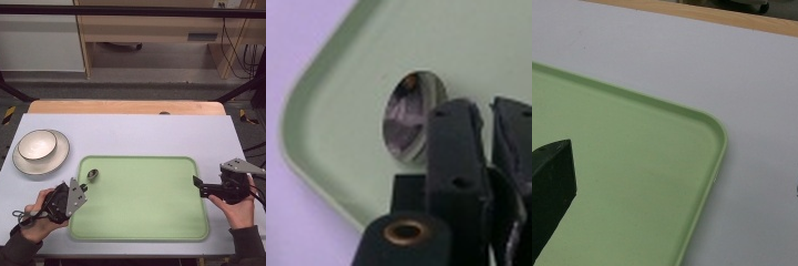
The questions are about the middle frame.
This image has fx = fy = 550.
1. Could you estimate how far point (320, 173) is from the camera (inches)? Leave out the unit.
9
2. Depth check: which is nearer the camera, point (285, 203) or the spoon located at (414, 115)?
spoon located at (414, 115)
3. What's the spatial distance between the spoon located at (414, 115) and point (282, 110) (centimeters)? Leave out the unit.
7
